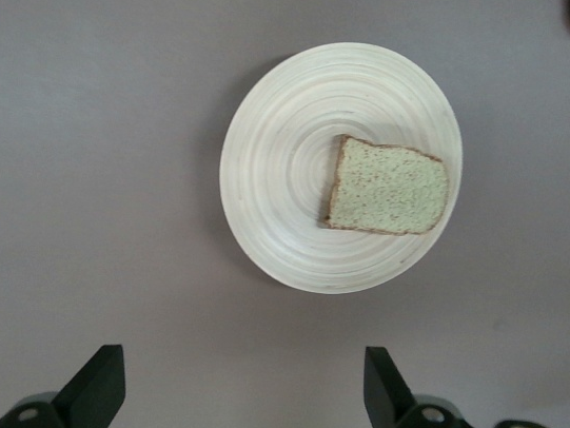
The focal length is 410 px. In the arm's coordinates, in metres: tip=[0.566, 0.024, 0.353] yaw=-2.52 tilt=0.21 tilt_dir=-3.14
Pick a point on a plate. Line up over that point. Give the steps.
Plate: pixel (364, 91)
Going straight down, the gripper lands at: (212, 207)
Gap right in the image ≈ 0.184 m
Gap up in the image ≈ 0.137 m
Image right, in the arm's axes = (cos(yaw), sin(yaw)) = (cos(-2.52), sin(-2.52)) = (-0.813, -0.582)
Image up, in the arm's axes = (-sin(yaw), cos(yaw)) = (0.582, -0.813)
Move = gap right * image right + gap up * image up = 0.184 * (-0.813, -0.582) + 0.137 * (0.582, -0.813) = (-0.070, -0.218) m
Target = tip + move = (0.566, 0.024) + (-0.070, -0.218) = (0.496, -0.194) m
Length of the move = sqrt((-0.070)^2 + (-0.218)^2) = 0.229 m
Lined up before moving (within 0.02 m)? 0.229 >= 0.02, so no
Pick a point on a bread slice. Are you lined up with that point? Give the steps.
Bread slice: pixel (391, 188)
Going straight down, the gripper lands at: (212, 207)
Gap right in the image ≈ 0.220 m
Gap up in the image ≈ 0.021 m
Image right, in the arm's axes = (cos(yaw), sin(yaw)) = (cos(-2.52), sin(-2.52)) = (-0.813, -0.582)
Image up, in the arm's axes = (-sin(yaw), cos(yaw)) = (0.582, -0.813)
Move = gap right * image right + gap up * image up = 0.220 * (-0.813, -0.582) + 0.021 * (0.582, -0.813) = (-0.167, -0.145) m
Target = tip + move = (0.566, 0.024) + (-0.167, -0.145) = (0.399, -0.121) m
Length of the move = sqrt((-0.167)^2 + (-0.145)^2) = 0.221 m
Lined up (within 0.02 m)? 0.221 >= 0.02, so no
